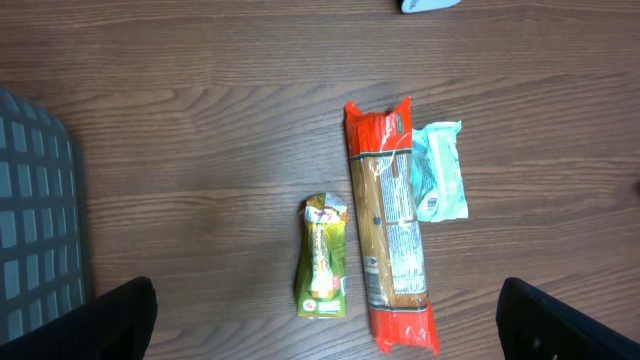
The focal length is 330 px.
Prompt: The crinkled teal-green packet @ x=436, y=176 left of the gripper? Reply YES or NO.
Response: NO

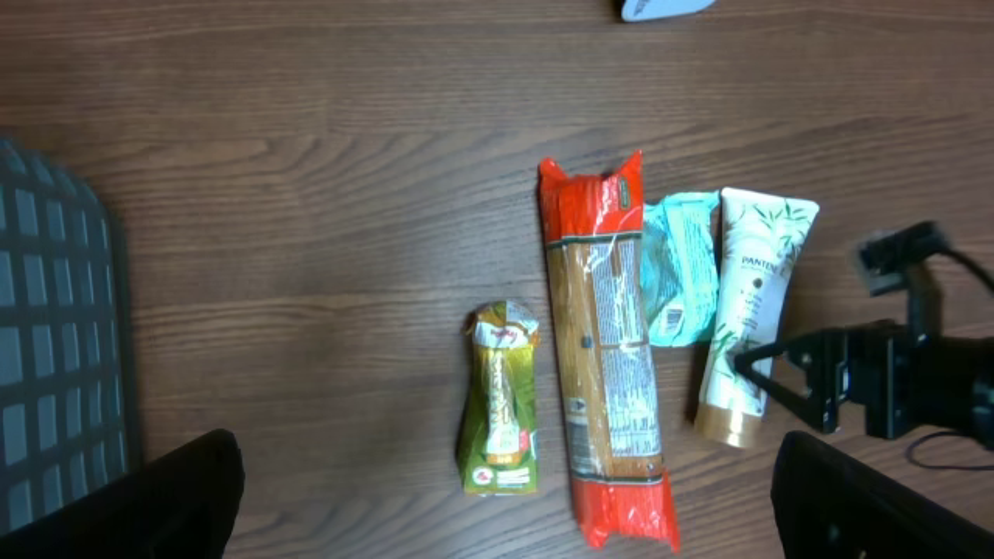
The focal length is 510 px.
Prompt: The tube @ x=768, y=219 left of the gripper? Reply YES or NO.
Response: NO

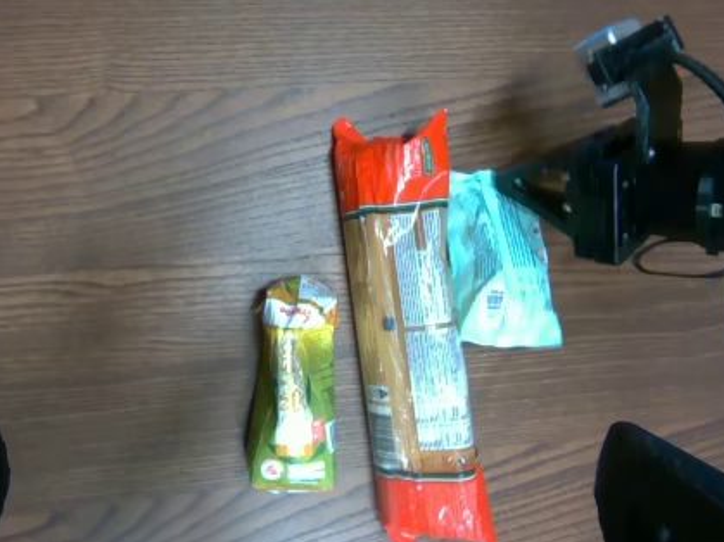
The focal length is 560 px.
Prompt: The packet @ x=391, y=170 left of the gripper? Reply YES or NO.
Response: NO

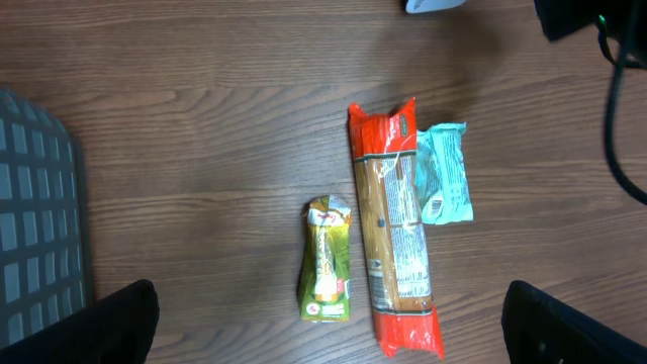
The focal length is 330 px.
Prompt: The packet @ x=382, y=132 left of the gripper? Reply YES or NO.
Response: NO

